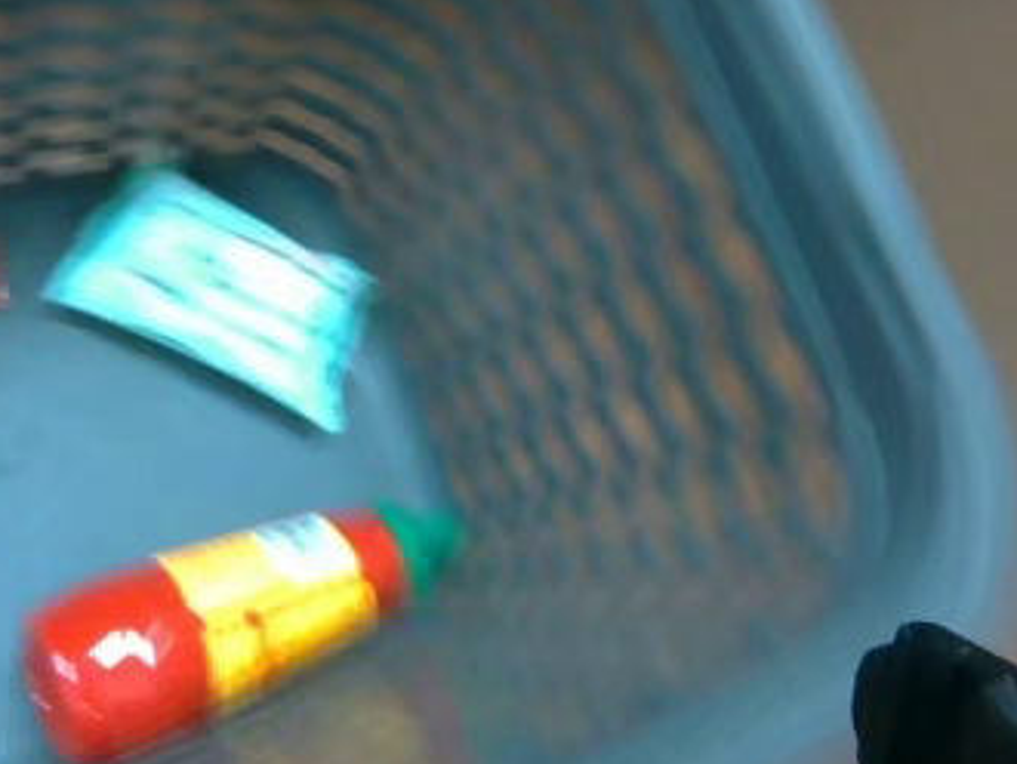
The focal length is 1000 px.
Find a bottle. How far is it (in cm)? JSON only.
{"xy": [189, 629], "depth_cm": 35.0}
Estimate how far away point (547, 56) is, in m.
0.344
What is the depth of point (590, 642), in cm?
33.2
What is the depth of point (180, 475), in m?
0.423
